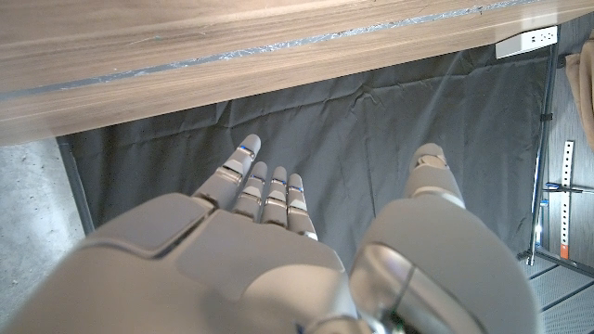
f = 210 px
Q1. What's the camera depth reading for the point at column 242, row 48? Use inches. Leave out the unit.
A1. 10.4

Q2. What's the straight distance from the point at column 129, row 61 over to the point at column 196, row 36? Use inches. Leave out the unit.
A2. 3.3

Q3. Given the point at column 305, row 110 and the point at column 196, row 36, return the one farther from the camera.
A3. point at column 305, row 110

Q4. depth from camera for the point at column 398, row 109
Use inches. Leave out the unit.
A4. 25.7

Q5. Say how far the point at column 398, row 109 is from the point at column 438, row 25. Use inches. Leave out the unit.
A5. 11.7

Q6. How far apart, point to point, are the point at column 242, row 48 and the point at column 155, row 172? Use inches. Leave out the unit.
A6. 16.0

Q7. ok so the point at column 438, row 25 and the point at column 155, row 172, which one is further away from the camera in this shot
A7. point at column 155, row 172

